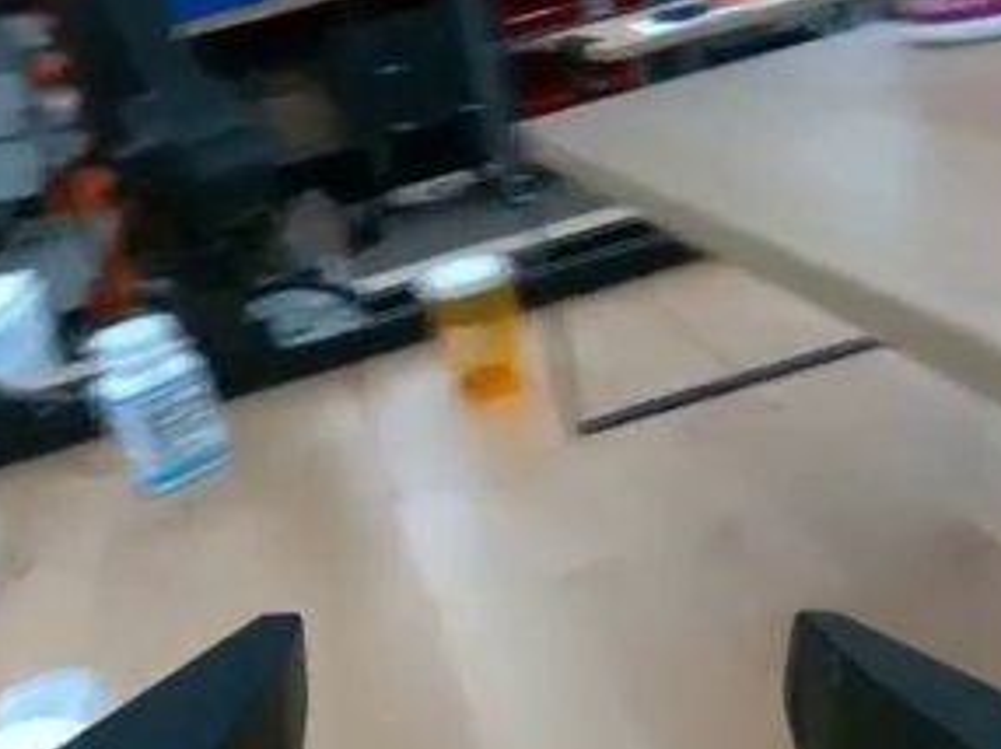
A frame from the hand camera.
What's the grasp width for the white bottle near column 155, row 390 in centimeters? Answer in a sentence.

I'd estimate 5.6 cm.

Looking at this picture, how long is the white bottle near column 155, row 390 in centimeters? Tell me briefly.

8.9 cm.

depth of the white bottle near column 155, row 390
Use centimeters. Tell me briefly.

57.1 cm from the camera.

